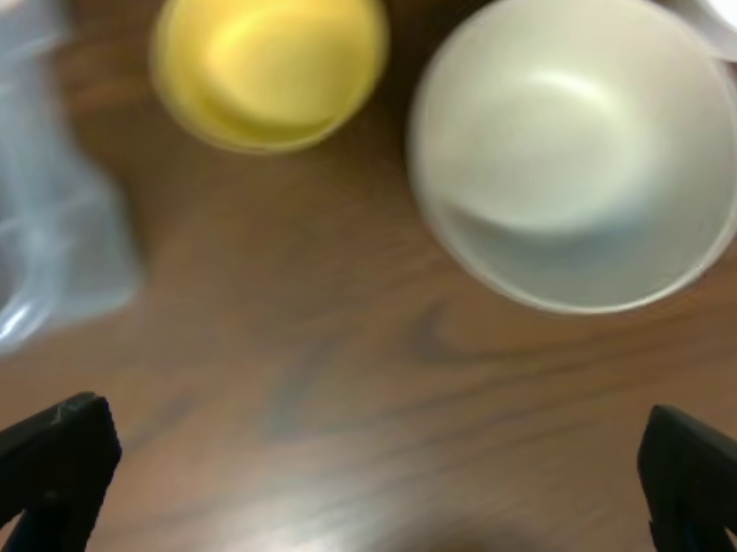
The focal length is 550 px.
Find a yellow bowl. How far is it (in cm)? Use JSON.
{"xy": [270, 27], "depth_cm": 34.2}
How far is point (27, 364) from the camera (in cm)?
31.6
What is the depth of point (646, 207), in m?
0.329
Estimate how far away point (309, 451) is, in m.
0.312
